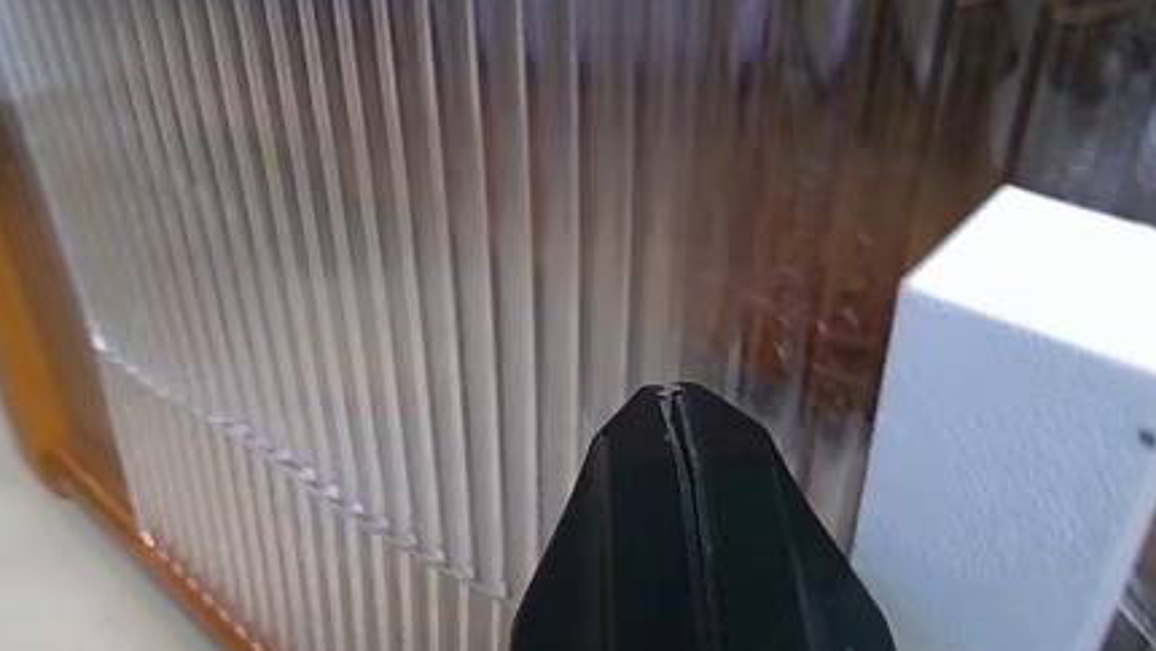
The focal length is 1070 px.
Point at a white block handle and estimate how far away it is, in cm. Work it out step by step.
Location: (1044, 499)
Opposite edges: (869, 462), (1133, 570)
Span in the image = √((1133 − 869)² + (570 − 462)²) = 285 px
Real span ≈ 2.2 cm
Depth = focal length × real span / span in the image = 1070 × 2.2 / 285 = 8.3 cm
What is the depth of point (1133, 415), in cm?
7.4
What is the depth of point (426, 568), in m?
0.166
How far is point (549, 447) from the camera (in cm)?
13.7
